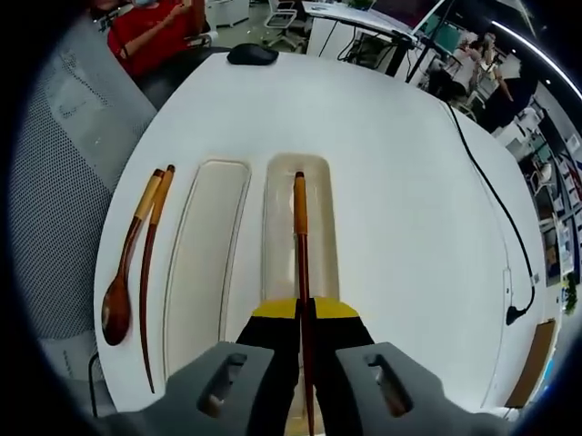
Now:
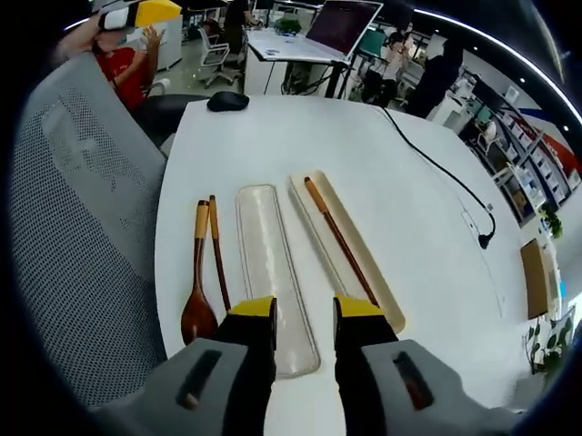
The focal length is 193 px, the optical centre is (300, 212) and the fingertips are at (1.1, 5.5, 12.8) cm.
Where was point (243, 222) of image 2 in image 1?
[191, 206]
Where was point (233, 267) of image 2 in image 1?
[159, 260]
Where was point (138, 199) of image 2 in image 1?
[110, 162]
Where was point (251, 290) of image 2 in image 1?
[171, 287]
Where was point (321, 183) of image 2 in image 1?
[317, 181]
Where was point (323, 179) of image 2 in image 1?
[323, 176]
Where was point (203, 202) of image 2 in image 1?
[159, 172]
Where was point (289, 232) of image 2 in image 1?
[241, 232]
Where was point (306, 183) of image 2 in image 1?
[296, 179]
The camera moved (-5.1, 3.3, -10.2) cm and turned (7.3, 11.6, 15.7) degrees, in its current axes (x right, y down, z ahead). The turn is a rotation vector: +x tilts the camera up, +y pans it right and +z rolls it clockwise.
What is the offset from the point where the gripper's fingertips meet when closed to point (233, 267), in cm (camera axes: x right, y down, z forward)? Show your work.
In image 1: (159, 260)
Lens distortion: too large to triangulate
Estimated depth ≈ 19.7 cm
Right of the camera ≈ -7.4 cm
Down from the camera ≈ 6.1 cm
Offset = (right, down, depth) - fingertips = (-7.4, 6.1, 19.7) - (1.1, 5.5, 12.8) = (-8.5, 0.6, 6.9) cm
Would closing now pinch that exact spot? no
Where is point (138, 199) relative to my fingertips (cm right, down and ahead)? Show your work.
In image 1: (110, 162)
Lens distortion: too large to triangulate
Estimated depth ≈ 19.4 cm
Right of the camera ≈ -22.1 cm
Down from the camera ≈ -1.8 cm
Offset = (right, down, depth) - fingertips = (-22.1, -1.8, 19.4) - (1.1, 5.5, 12.8) = (-23.2, -7.3, 6.6) cm
Would closing now pinch that exact spot? no
